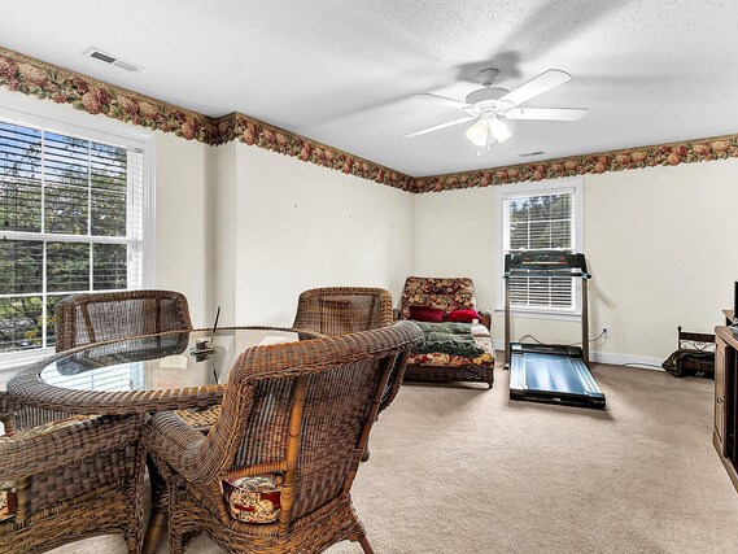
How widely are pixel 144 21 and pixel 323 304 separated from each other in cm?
199

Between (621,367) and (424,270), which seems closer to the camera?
(621,367)

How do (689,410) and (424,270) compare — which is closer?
(689,410)

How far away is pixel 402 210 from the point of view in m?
5.90

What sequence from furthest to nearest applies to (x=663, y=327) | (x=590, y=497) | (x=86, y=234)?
(x=663, y=327) > (x=86, y=234) > (x=590, y=497)

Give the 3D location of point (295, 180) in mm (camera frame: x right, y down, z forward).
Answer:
(-768, -997, 4099)

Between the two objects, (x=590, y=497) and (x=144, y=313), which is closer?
(x=590, y=497)

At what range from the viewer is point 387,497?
2.05m

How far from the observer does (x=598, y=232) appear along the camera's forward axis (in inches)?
188

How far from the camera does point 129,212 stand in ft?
10.3

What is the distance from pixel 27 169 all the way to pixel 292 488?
2.84 m

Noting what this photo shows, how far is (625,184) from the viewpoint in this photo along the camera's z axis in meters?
4.56

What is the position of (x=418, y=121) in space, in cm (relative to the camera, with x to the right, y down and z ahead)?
(46, -144, 363)

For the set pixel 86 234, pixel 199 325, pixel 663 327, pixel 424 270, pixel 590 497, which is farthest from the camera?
pixel 424 270

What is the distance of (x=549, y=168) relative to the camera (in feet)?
16.4

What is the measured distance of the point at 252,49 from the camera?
2454 mm

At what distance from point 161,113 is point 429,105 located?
2.21 meters

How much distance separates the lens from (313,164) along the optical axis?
4.33 m

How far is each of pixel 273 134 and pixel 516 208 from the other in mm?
3364

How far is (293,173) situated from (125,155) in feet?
4.92

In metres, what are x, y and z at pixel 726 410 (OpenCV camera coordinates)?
(2.10, 0.78, 2.28)

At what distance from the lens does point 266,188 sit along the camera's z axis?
12.4 ft

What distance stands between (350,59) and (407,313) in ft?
11.3
